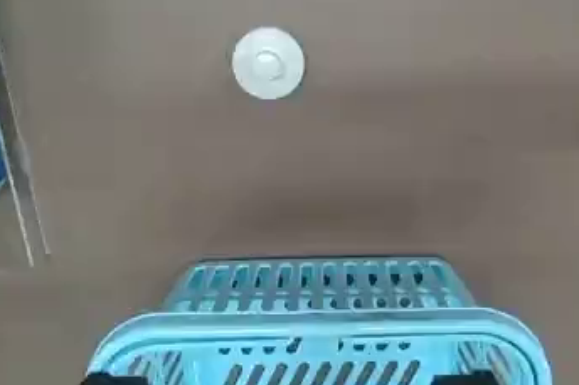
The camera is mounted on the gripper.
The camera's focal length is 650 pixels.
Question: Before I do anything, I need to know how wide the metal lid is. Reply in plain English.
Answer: I'd estimate 2.4 inches.

